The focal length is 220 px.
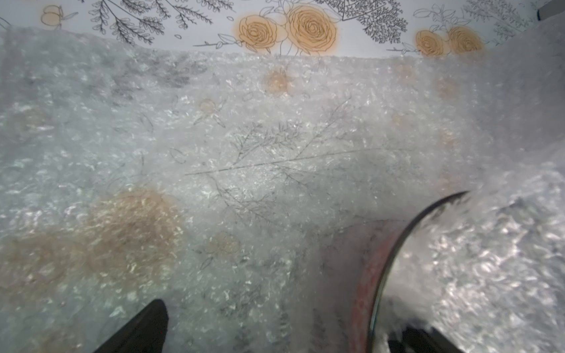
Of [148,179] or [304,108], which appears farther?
[304,108]

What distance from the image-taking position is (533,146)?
0.19 metres

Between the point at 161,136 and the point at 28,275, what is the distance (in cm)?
8.2

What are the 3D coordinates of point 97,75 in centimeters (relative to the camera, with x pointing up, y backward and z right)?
(5.3, -12.2, -10.4)

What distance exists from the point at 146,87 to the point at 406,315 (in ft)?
0.53

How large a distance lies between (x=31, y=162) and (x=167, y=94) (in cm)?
7.2

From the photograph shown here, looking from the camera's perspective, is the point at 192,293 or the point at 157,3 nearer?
the point at 192,293

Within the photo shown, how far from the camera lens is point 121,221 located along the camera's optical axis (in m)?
0.11

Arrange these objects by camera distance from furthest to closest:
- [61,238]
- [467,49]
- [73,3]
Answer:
[467,49] > [73,3] > [61,238]

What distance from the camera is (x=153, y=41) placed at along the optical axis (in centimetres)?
13.5

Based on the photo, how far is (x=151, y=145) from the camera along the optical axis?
0.12 meters

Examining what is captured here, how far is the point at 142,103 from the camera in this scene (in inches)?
4.88

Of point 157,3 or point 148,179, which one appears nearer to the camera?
point 148,179

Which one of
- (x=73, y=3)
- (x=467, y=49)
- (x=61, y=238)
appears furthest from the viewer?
(x=467, y=49)

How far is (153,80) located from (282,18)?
99 mm

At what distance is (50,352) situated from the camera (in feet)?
0.29

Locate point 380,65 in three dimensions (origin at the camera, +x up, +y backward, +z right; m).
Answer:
(0.078, -0.174, 0.073)

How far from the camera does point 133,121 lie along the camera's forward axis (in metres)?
0.12

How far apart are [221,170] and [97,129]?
0.220 feet

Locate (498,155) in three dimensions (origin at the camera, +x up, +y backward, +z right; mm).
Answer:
(15, -181, 166)

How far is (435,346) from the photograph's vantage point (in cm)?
6.9

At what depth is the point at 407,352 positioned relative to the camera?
82mm

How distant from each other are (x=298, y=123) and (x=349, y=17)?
0.10 metres
